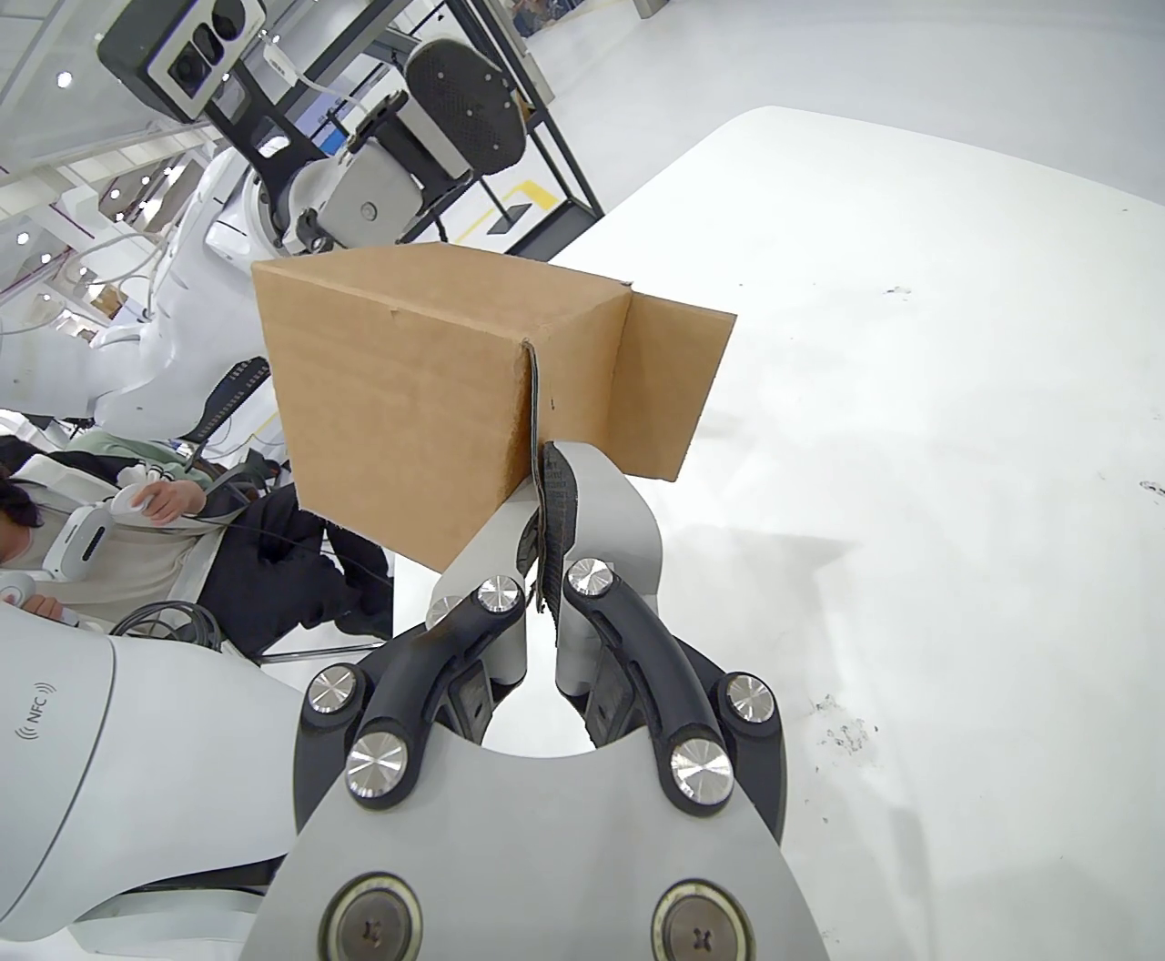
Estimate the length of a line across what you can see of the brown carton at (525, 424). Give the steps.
Real size ≈ 15.4 cm
Opposite edges: (272, 366), (683, 461)
Size in pixels = √((683 − 272)² + (461 − 366)²) = 422 px
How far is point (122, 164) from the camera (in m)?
3.47
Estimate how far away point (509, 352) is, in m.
0.10
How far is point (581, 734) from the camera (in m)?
0.24
